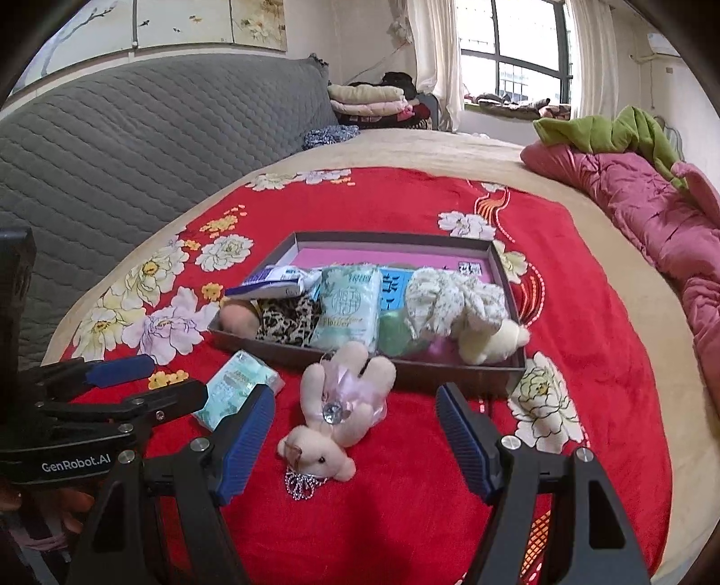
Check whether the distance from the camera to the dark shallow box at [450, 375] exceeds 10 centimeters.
yes
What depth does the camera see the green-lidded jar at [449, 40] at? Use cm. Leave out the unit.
not in this picture
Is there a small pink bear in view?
yes
